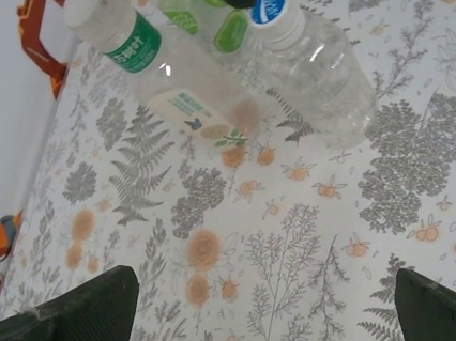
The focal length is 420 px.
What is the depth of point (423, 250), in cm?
33.9
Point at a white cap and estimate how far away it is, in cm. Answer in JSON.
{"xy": [277, 18], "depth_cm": 25.2}
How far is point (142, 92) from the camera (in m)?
0.34
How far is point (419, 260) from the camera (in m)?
0.34
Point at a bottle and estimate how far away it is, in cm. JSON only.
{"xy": [180, 82], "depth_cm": 33.4}
